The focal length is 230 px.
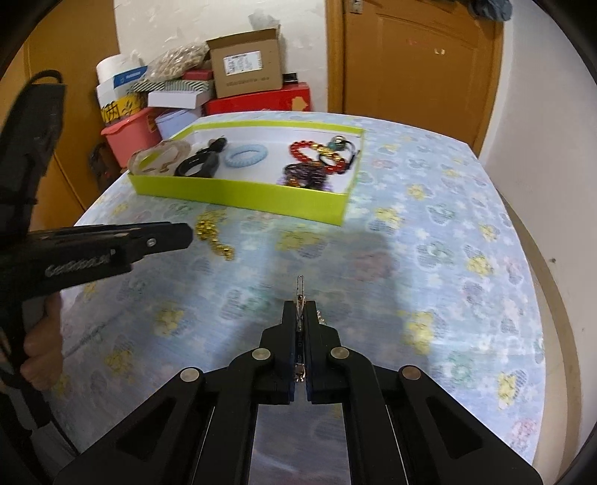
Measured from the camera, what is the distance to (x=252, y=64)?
59.8 centimetres

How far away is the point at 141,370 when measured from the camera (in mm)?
114

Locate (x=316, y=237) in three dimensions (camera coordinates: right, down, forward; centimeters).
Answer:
(1.5, -1.0, 18.2)

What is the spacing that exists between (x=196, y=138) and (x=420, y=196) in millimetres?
349

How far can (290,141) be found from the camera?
0.959ft

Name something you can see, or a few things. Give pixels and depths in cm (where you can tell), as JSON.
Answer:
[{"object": "lime green tray", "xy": [238, 192], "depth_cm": 19.4}, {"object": "gold chain", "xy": [214, 234]}, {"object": "pink bin", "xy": [130, 134], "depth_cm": 61.5}, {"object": "gold hair clip", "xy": [300, 285]}]

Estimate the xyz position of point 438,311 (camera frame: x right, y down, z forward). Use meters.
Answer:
(0.098, 0.042, 0.133)

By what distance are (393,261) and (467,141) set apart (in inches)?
50.55

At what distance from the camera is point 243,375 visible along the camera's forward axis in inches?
2.53

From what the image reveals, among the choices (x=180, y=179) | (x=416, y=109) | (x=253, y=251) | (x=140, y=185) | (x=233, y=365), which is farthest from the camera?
(x=416, y=109)

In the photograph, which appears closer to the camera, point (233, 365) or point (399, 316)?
point (233, 365)

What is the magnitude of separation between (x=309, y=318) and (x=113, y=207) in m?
0.310

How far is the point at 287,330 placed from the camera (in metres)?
0.093

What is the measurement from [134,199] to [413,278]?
32.9cm

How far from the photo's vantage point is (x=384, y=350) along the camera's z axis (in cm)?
12.1

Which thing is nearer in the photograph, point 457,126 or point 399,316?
point 399,316

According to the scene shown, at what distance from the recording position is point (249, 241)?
0.183m

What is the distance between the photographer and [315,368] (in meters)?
0.072
